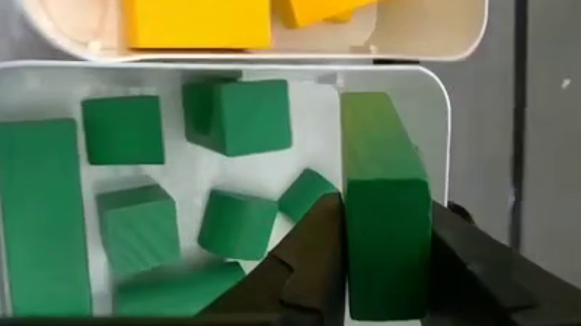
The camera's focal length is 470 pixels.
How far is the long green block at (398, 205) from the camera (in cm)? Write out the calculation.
True size ≈ 1.5 cm
Edges: (345, 207), (431, 205)
Size in the image = sqrt((431 - 345)^2 + (207 - 205)^2) = 86 px
Depth = focal length * true size / size in the image = 470 * 1.5 / 86 = 8.2 cm
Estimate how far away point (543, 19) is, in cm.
162.8
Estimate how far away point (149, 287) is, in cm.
21.9
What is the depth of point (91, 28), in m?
0.211
